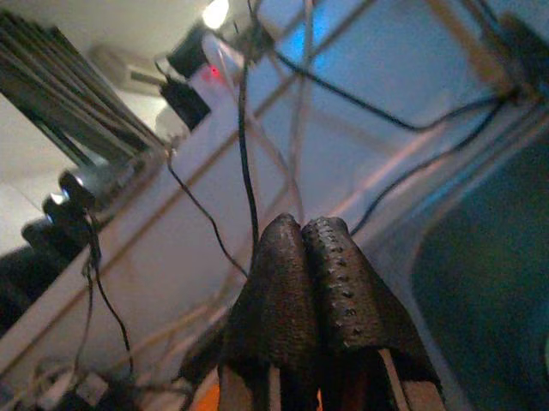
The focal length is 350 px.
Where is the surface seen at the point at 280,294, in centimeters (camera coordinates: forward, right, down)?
(6.3, 0.1, 1.6)

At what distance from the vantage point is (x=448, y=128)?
0.40 meters

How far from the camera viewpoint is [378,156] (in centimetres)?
43.0

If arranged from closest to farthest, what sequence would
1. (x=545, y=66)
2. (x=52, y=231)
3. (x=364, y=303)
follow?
(x=364, y=303) < (x=545, y=66) < (x=52, y=231)

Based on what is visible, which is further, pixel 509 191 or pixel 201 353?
pixel 201 353

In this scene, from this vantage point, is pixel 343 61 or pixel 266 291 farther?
pixel 343 61

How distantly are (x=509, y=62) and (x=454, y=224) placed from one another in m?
0.16

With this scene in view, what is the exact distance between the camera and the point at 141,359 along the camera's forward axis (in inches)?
21.36

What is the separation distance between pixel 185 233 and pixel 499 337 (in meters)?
0.37

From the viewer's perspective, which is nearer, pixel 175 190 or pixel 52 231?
pixel 175 190

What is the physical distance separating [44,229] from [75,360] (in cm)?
22.1

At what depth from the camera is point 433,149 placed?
40.8 cm

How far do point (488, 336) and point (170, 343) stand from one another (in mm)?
424

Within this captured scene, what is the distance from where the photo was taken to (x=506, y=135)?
1.116ft

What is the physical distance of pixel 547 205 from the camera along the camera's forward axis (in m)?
0.32

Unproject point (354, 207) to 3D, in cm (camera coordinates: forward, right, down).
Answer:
(44.3, 10.1, -0.1)

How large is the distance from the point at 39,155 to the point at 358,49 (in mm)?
1129

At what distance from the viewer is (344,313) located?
0.197 ft

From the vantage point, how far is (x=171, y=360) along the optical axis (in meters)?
0.53

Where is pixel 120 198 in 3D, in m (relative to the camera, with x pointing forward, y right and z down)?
(0.426, -0.190, -0.012)

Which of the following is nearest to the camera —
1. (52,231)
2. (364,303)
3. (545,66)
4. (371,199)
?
(364,303)

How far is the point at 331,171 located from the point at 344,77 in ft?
0.37

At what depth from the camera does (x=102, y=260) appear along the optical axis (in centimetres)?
50.0
